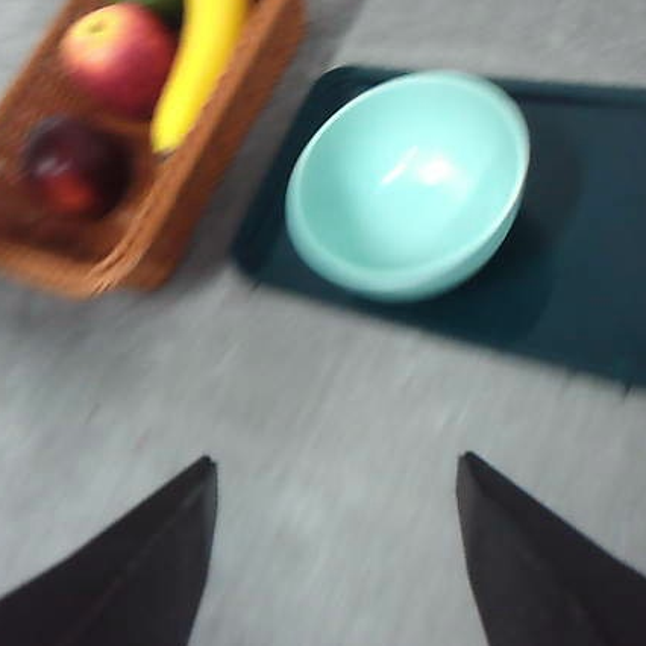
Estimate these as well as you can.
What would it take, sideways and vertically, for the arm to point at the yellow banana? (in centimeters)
8.2cm to the left, then 8.3cm up
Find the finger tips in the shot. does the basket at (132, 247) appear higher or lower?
higher
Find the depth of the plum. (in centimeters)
43.9cm
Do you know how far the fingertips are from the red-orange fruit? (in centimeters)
40.3cm
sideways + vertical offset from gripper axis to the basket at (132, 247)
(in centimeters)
11.2cm to the left, then 3.2cm down
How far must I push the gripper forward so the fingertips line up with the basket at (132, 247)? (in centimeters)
26.5cm
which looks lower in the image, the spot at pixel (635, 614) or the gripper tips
the spot at pixel (635, 614)
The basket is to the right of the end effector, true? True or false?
false
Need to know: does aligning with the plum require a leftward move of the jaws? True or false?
true
